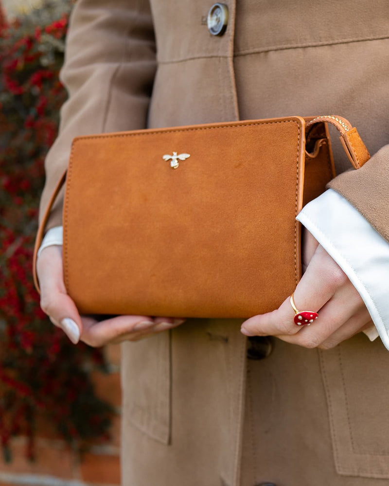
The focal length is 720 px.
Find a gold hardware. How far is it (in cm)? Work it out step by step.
Position in the image: (175, 159)
Edges: (164, 160), (190, 155)
Size in the image = sqrt((190 - 164)^2 + (160 - 155)^2) = 26 px
Actual size ≈ 2.3 cm
Depth = focal length * actual size / size in the image = 720 * 2.3 / 26 = 63.7 cm
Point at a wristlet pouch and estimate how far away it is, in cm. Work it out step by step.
Position in the image: (192, 216)
Edges: (34, 267), (367, 157)
Size in the image = sqrt((367 - 34)^2 + (267 - 157)^2) = 351 px
Actual size ≈ 29.4 cm
Depth = focal length * actual size / size in the image = 720 * 29.4 / 351 = 60.3 cm
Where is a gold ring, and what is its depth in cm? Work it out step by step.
Position in the image: (303, 315)
Edges: (290, 303), (311, 322)
Size in the image = sqrt((311 - 290)^2 + (322 - 303)^2) = 28 px
Actual size ≈ 2.1 cm
Depth = focal length * actual size / size in the image = 720 * 2.1 / 28 = 54.0 cm
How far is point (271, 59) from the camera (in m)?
0.613
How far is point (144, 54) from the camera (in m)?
0.786
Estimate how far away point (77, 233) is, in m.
0.665
